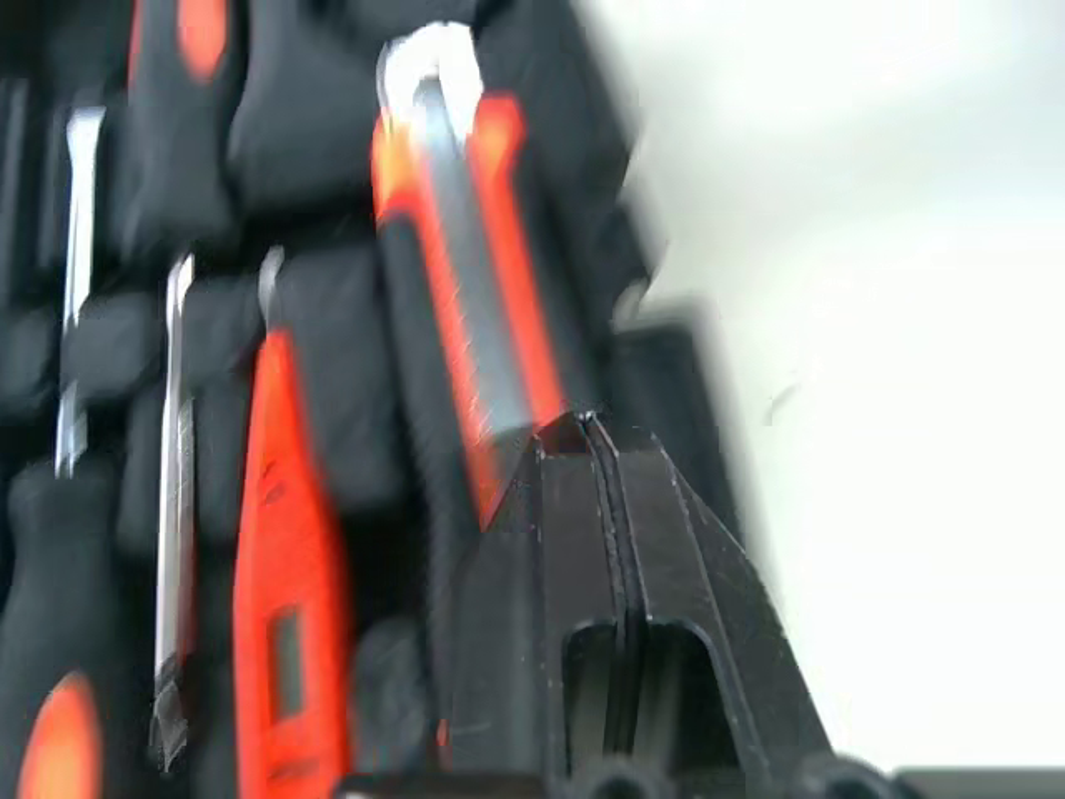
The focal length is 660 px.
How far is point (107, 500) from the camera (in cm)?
11.8
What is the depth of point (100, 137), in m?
0.15
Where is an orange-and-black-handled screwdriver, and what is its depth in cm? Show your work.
Position in the image: (290, 590)
Edge pixels: (242, 524), (336, 524)
Size in pixels = 336 - 242 = 94 px
Real size ≈ 1.5 cm
Distance from the camera = focal length * real size / size in pixels = 660 * 1.5 / 94 = 10.5 cm
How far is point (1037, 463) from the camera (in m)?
0.13
